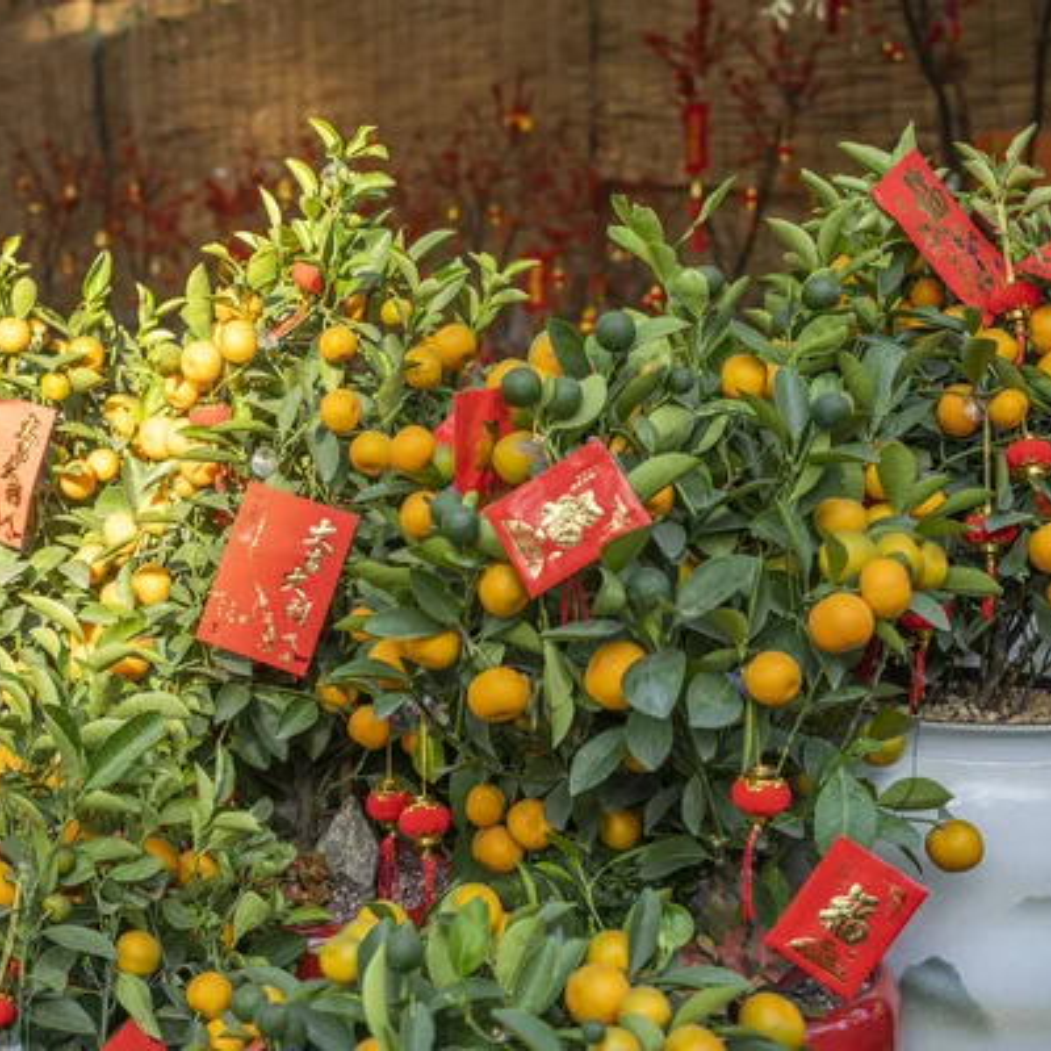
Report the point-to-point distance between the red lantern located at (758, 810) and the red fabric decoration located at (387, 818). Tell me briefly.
Roughly 29 cm in a straight line.
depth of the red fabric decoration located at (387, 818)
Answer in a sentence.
It's roughly 185 cm from the lens.
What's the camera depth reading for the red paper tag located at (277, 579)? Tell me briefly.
About 186 cm from the camera.
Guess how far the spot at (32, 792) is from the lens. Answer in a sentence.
The spot at (32, 792) sits about 175 cm away.
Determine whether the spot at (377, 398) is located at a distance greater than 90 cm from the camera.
Yes
